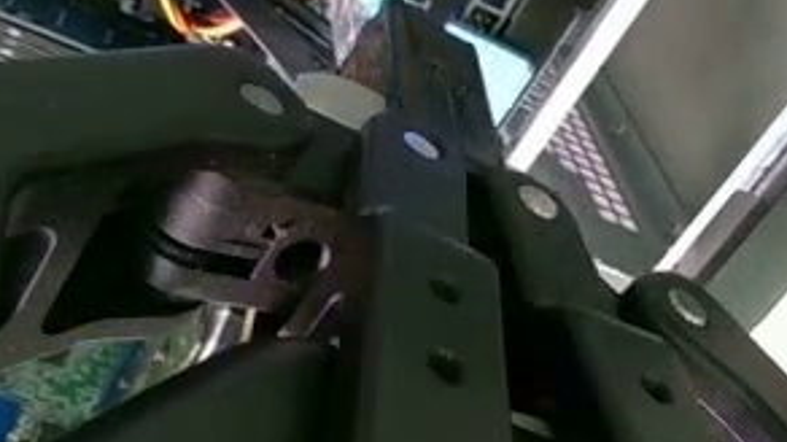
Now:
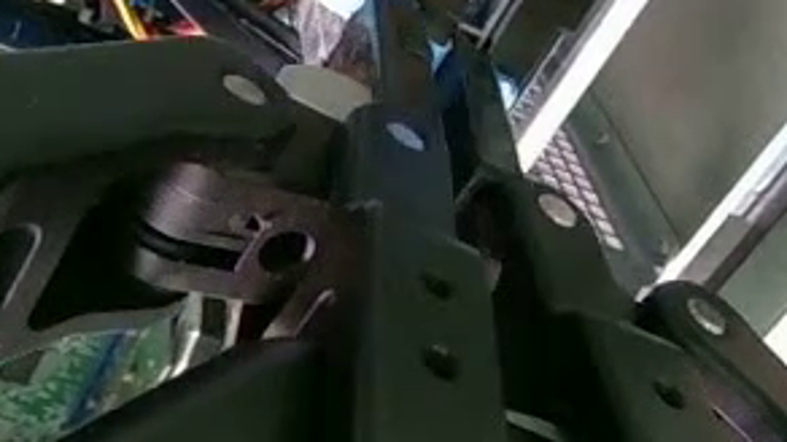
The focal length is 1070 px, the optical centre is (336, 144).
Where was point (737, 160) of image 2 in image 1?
[745, 138]
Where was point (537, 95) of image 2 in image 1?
[552, 76]
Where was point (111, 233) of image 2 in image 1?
moved
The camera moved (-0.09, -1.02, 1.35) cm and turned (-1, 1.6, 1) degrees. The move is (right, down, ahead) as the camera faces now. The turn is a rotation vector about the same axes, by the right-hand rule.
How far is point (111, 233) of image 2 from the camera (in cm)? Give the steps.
In image 1: it moved, so can't triangulate
Depth ≈ 10.9 cm
